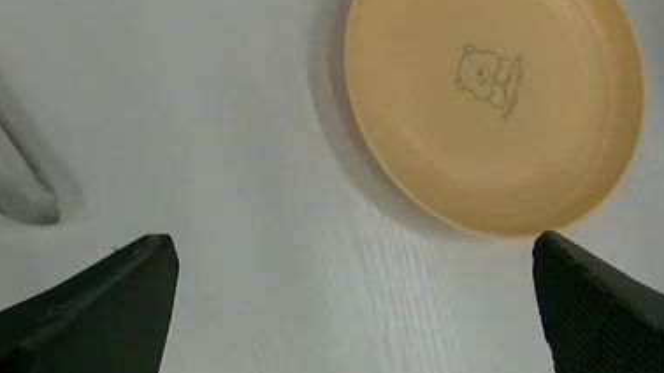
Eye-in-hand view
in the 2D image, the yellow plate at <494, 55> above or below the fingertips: above
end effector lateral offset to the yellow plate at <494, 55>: right: 9.0 cm
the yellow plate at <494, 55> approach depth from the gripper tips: 24.5 cm
